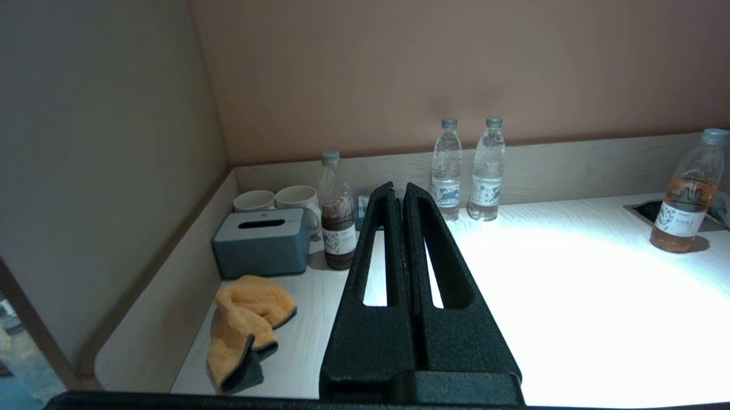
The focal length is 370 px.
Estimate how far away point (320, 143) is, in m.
0.824
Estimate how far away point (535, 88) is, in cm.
78.7
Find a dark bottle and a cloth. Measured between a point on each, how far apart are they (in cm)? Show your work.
Dark bottle: pixel (338, 216), depth: about 65.9 cm
Cloth: pixel (245, 324), depth: about 51.9 cm
Offset in the image plane: about 19.3 cm
Depth offset = 65.9 - 51.9 = 14.0 cm
Straight-line distance = sqrt(offset in the image plane^2 + depth offset^2) = sqrt(19.3^2 + 14.0^2) = 23.8 cm
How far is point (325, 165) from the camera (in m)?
0.626
